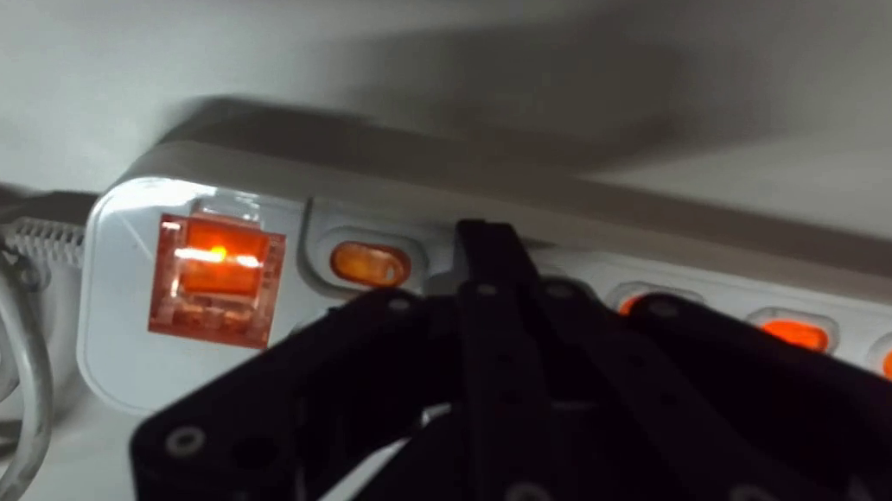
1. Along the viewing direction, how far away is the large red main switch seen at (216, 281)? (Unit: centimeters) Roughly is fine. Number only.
17
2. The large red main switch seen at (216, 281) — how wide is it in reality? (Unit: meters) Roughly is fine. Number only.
0.03
